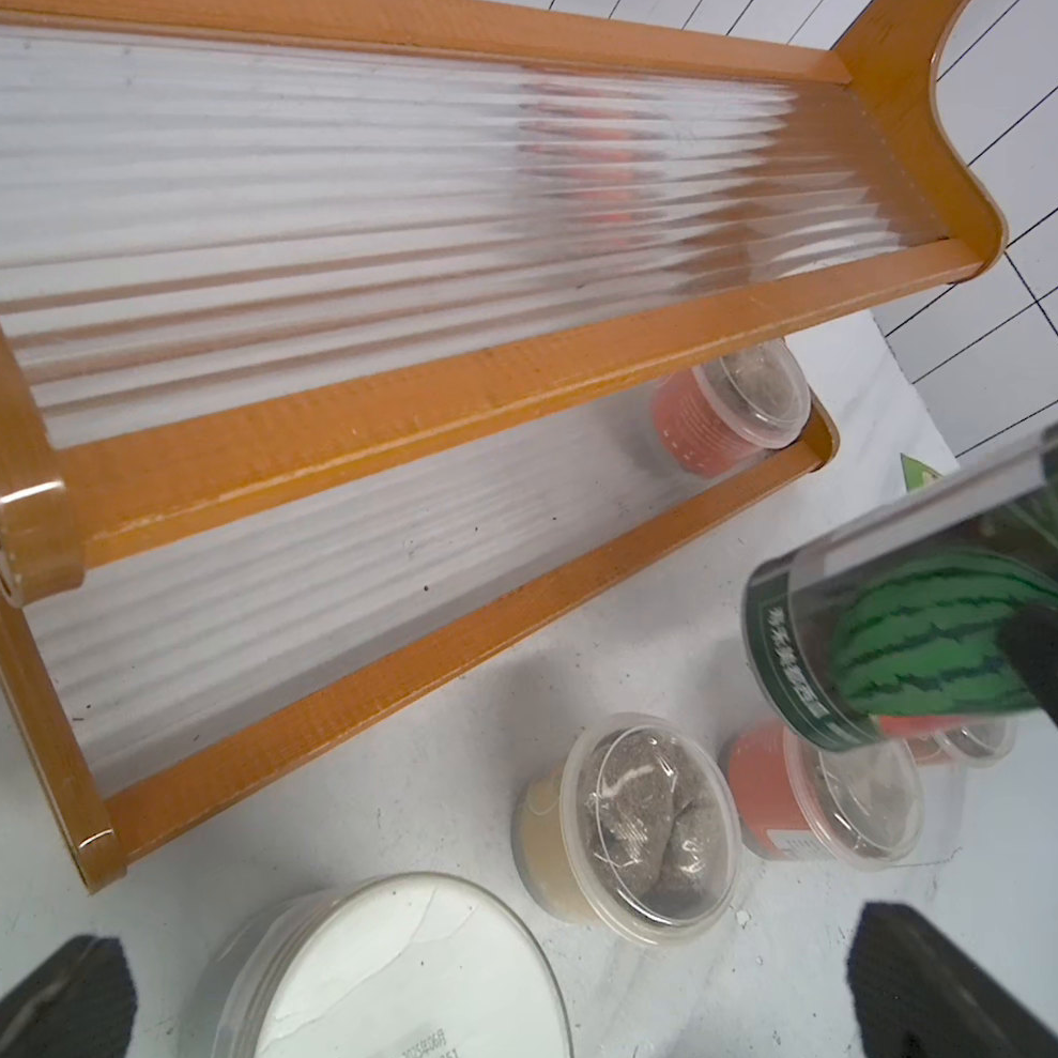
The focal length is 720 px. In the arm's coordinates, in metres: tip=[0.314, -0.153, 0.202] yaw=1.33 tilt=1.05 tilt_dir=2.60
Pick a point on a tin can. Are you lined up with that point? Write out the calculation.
Tin can: at (944, 628)
Going straight down, the gripper lands at: (263, 963)
Error right in the image: about 0.153 m
Error up in the image: about 0.075 m
Image right, in the arm's axes = (cos(yaw), sin(yaw)) = (cos(1.33), sin(1.33)) = (0.238, 0.971)
Image up, in the arm's axes = (-sin(yaw), cos(yaw)) = (-0.971, 0.238)
Move = error right * image right + error up * image up = 0.153 * (0.238, 0.971) + 0.075 * (-0.971, 0.238) = (-0.036, 0.166) m
Goal = tip + move = (0.314, -0.153) + (-0.036, 0.166) = (0.278, 0.013) m
Length of the move = sqrt((-0.036)^2 + 0.166^2) = 0.170 m
Lined up (within 0.02 m)? 0.170 >= 0.02, so no
